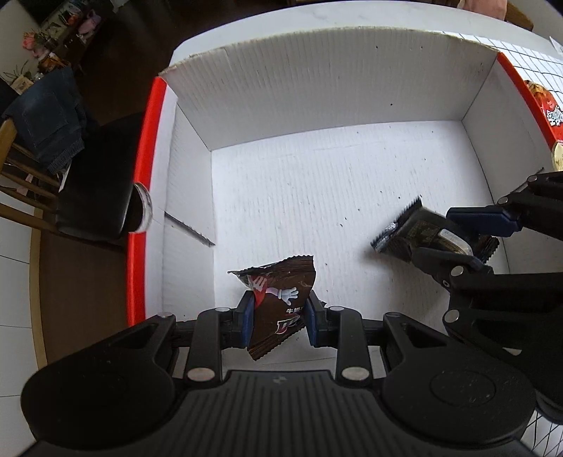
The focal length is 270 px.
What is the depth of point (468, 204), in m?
0.198
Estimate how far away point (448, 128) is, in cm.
21.8
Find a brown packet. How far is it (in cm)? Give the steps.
Location: (282, 286)
Edge pixels: (270, 264), (287, 337)
Apparent size = sqrt((287 - 270)^2 + (337 - 264)^2) = 75 px
True size: about 4.1 cm
Distance from the camera = focal length * true size / apparent size = 270 * 4.1 / 75 = 14.8 cm
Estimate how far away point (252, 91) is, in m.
0.187
